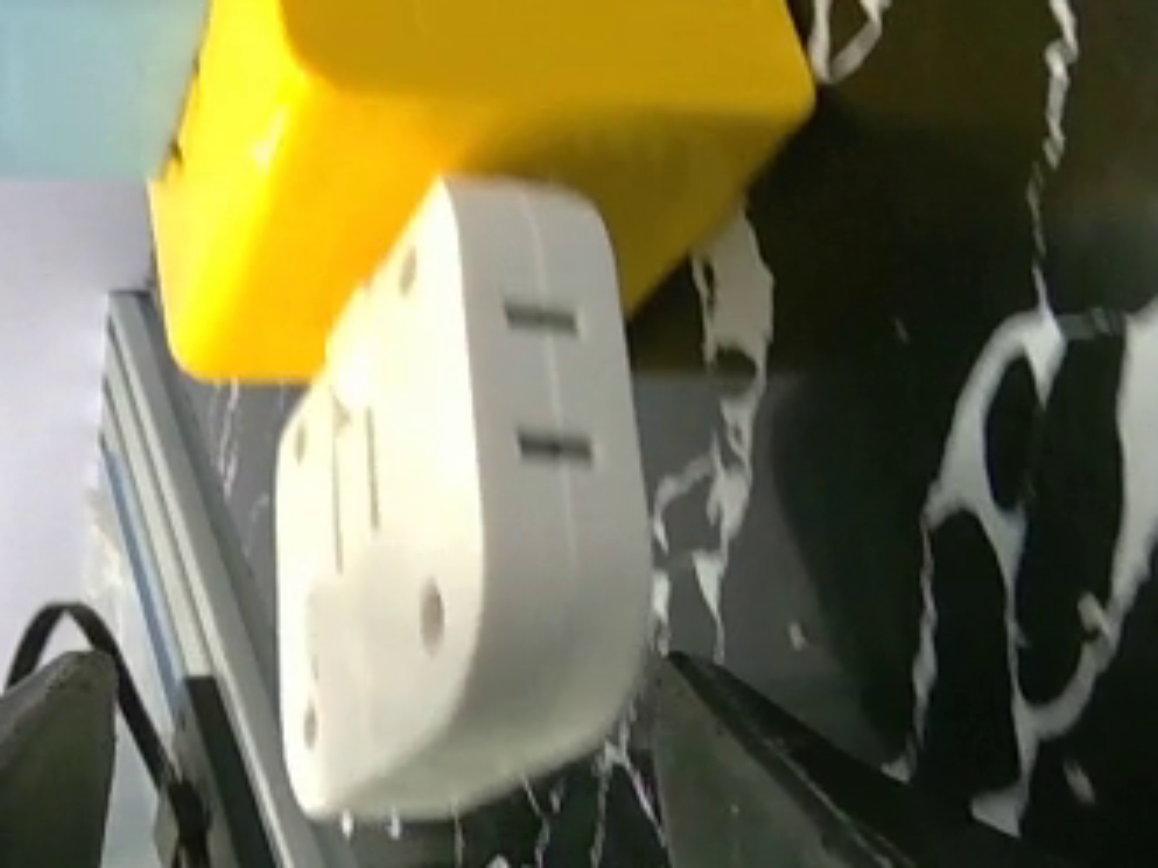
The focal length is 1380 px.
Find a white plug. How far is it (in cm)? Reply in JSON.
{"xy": [456, 477], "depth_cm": 11.9}
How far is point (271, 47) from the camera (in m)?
0.127
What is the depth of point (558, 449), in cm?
11.7
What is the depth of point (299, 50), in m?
0.124
